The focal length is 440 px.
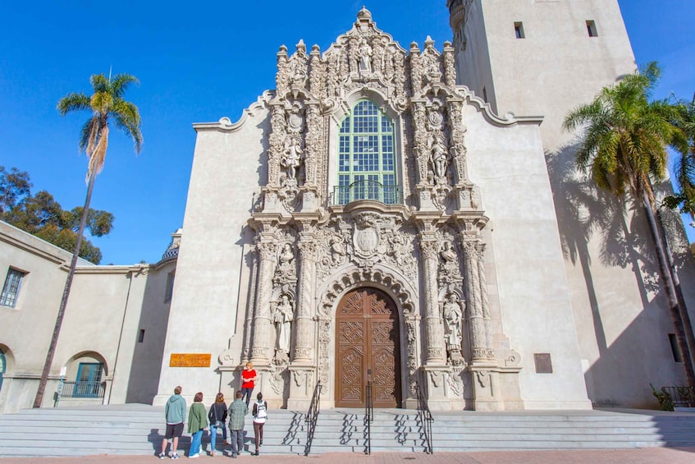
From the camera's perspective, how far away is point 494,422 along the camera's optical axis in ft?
36.0

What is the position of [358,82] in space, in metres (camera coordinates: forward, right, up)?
(19.42, 0.48, 6.65)

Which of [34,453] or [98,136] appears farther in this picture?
[98,136]

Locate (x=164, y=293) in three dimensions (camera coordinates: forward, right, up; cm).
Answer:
(2008, -843, -283)

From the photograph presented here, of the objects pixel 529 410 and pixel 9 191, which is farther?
pixel 9 191

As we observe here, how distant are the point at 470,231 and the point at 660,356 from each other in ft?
27.3

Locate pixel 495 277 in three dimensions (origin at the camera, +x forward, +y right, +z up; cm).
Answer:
(1575, 534, -163)

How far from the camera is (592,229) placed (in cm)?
1769

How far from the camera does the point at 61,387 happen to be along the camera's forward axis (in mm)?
18922

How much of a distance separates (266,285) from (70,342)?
10830mm

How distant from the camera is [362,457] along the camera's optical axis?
9.23 metres

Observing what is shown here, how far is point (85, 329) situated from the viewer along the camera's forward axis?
1986 centimetres

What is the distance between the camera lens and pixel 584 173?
60.1 ft

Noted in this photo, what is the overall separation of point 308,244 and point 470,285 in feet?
19.6

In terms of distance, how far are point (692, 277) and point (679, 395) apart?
4657mm

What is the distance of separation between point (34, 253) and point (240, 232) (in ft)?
28.4

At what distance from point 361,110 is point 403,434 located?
13687mm

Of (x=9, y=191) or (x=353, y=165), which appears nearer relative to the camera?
(x=353, y=165)

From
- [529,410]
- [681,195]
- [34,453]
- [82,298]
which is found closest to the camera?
[34,453]

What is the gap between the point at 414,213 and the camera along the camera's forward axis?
16094 millimetres

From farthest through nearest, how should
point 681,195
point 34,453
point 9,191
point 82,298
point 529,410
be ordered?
point 9,191 → point 82,298 → point 681,195 → point 529,410 → point 34,453

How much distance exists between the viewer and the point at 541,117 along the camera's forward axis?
58.9 ft

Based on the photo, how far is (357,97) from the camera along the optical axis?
768 inches
